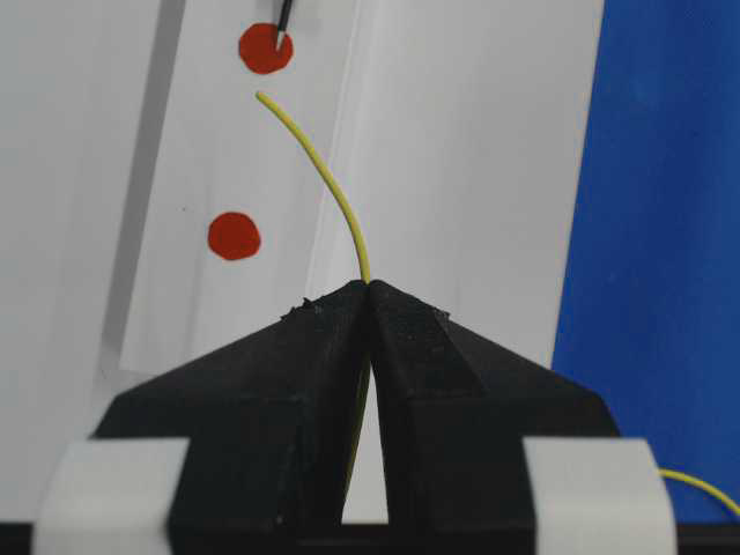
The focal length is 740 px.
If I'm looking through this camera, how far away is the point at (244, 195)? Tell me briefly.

The depth at the point at (244, 195) is 0.235m.

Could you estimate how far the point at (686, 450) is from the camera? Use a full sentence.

The camera sees the point at (686, 450) at a depth of 0.262m.

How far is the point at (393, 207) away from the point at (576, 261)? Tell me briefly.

Straight-line distance, the point at (393, 207) to the point at (576, 261): 0.068m.

